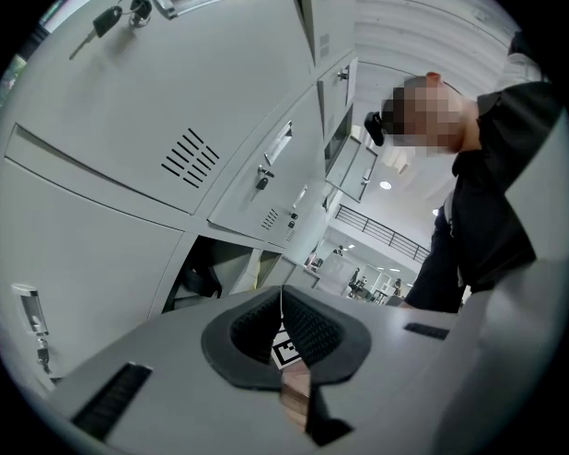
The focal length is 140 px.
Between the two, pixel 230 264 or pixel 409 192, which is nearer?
pixel 230 264

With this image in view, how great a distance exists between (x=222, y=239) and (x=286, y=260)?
50.1cm

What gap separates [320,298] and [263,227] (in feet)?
1.140

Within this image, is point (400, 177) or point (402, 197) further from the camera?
point (402, 197)

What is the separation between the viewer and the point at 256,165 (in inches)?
10.21

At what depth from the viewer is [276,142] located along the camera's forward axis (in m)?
0.267

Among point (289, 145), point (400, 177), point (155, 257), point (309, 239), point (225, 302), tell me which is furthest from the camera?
point (400, 177)

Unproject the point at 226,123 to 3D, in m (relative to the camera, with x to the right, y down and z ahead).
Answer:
(-0.086, -0.155, 0.167)

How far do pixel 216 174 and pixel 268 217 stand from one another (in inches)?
8.90

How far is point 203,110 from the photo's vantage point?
0.424 feet

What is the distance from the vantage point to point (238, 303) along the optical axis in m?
0.080

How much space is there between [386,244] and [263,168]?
7257 millimetres

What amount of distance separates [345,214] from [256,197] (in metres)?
6.739

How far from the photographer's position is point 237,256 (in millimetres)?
498

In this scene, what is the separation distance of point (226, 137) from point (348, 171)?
81.4cm

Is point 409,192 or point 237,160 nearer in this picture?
point 237,160

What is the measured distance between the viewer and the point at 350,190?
786 millimetres

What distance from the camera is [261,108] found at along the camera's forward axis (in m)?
0.198

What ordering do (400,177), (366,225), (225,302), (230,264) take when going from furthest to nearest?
(366,225) → (400,177) → (230,264) → (225,302)

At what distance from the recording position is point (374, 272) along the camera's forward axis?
5638 mm

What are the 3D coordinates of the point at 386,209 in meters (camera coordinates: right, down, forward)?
(4.686, -0.790, 5.547)

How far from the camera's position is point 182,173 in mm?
155

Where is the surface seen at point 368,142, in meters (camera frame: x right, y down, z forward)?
(2.774, -2.760, 3.684)
